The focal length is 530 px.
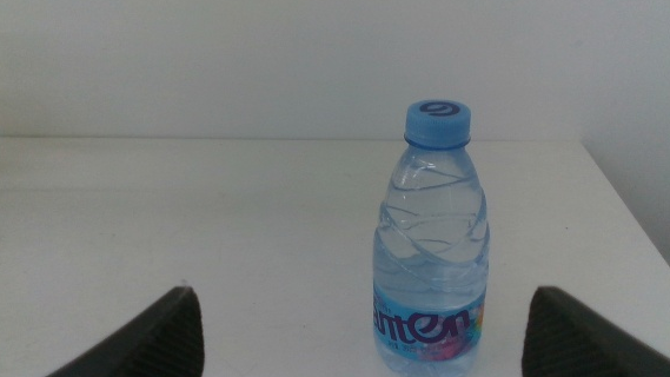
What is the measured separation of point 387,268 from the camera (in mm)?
280

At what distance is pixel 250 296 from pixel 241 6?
34.4cm

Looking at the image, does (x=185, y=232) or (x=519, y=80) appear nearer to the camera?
(x=185, y=232)

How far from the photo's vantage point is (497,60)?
22.96 inches

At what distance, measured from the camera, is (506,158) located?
587 millimetres

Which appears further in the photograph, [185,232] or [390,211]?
[185,232]

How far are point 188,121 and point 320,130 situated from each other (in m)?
0.165

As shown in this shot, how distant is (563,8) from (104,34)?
507mm

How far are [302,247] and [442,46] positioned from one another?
0.287m

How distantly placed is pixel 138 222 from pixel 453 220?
32.7 cm

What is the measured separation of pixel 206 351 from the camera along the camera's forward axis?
1.113 ft

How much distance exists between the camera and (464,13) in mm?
564

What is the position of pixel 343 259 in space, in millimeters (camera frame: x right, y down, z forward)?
(7, 57, 425)

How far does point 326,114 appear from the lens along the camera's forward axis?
2.091 ft

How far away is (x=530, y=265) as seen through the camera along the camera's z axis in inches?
16.20

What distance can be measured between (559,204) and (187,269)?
0.336 meters

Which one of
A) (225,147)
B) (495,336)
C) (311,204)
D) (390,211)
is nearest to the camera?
(390,211)

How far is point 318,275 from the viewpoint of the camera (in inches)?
16.07

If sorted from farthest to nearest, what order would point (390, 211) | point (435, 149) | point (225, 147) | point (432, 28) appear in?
point (225, 147), point (432, 28), point (390, 211), point (435, 149)

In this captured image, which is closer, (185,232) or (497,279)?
(497,279)

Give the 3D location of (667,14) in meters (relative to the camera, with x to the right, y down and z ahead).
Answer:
(0.337, -0.176, 0.540)

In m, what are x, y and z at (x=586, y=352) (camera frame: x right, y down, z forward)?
(0.043, 0.028, 0.092)

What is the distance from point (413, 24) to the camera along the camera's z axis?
1.884ft
